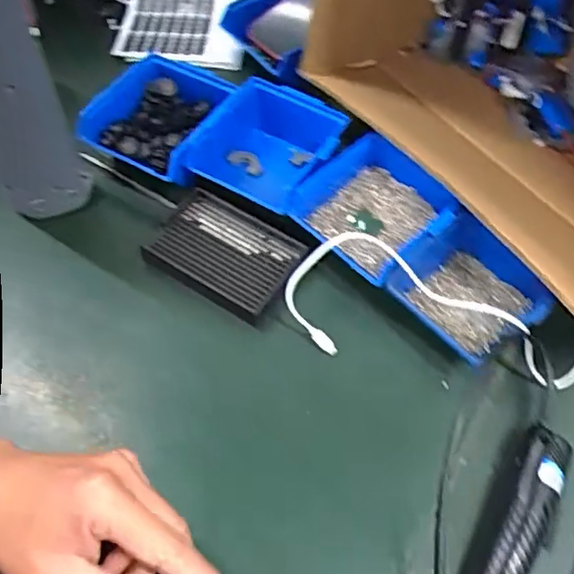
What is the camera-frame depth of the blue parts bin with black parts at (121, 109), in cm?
63.5
